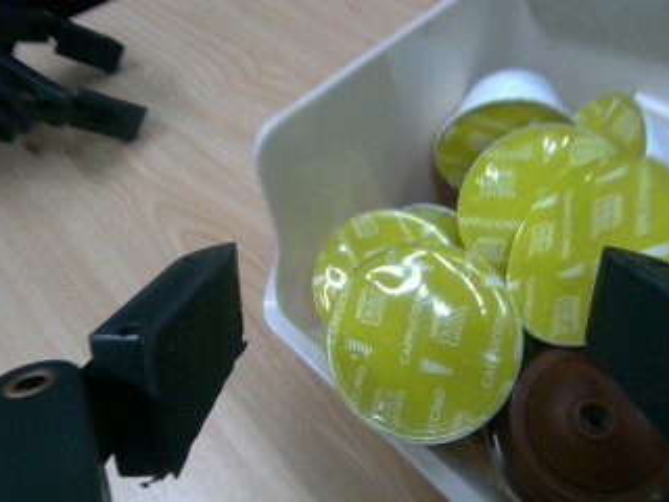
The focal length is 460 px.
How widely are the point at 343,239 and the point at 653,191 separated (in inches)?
3.81

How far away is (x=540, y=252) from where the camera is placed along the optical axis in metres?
0.121

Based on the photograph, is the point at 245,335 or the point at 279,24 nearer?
the point at 245,335

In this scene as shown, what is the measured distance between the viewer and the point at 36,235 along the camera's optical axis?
10.44 inches

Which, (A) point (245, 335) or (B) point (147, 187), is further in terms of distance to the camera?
(B) point (147, 187)

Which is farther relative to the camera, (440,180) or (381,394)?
(440,180)

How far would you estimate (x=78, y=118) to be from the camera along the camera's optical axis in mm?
273

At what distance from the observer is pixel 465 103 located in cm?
16.5

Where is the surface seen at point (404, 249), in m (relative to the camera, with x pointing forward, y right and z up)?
(0.129, 0.020, 0.000)

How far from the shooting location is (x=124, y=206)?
27.1cm

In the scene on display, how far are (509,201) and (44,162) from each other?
29.2 cm

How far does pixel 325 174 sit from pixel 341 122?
1.8 cm

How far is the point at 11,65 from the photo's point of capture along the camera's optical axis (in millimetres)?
249

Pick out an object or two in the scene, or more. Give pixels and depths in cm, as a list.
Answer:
- brown capsule [582, 429]: 9.8 cm
- yellow foil-lidded capsule [425, 339]: 11.9 cm

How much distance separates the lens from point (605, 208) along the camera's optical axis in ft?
0.359

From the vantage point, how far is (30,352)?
223mm

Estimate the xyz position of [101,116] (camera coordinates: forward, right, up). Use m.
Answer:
(0.278, -0.137, 0.080)

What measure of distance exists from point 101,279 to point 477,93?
0.664 feet
